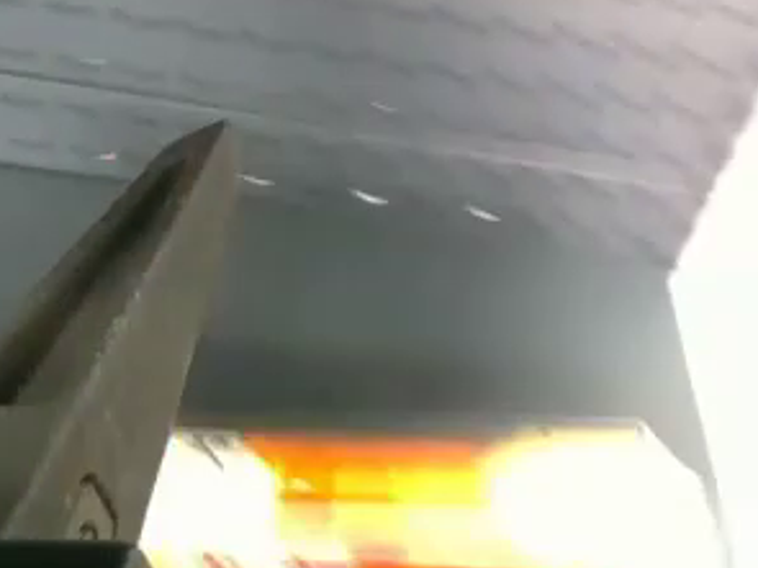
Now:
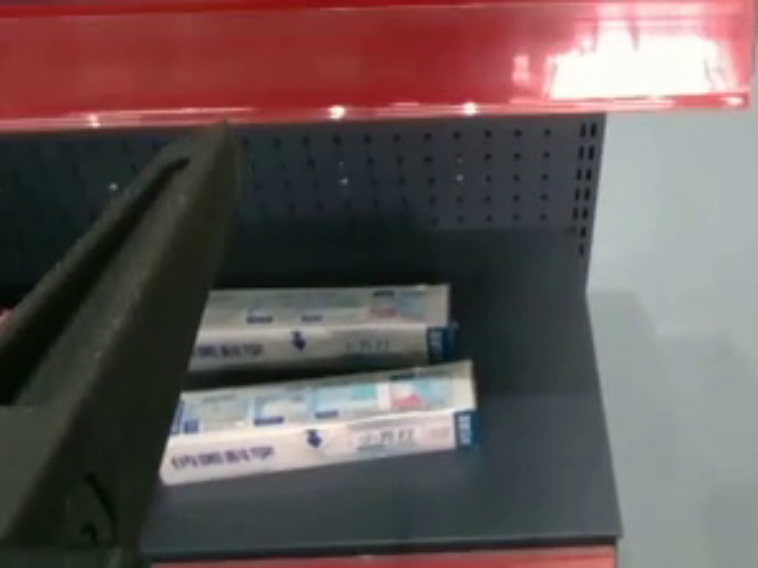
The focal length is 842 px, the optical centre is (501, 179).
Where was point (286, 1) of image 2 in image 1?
out of view
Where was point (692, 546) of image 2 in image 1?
out of view
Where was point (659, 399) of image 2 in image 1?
out of view
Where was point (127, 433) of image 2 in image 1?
on the gripper
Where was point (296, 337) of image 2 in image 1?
out of view
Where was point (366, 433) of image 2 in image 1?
out of view
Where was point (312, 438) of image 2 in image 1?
out of view
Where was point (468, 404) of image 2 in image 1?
out of view
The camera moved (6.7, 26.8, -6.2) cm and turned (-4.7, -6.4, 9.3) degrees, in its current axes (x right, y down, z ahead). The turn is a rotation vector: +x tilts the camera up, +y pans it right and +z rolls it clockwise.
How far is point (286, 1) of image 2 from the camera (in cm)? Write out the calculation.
Same point in image 1: out of view, so can't triangulate
Estimated depth ~ 27.2 cm
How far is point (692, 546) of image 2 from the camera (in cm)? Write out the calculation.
Same point in image 1: out of view, so can't triangulate
Estimated depth ~ 113.4 cm
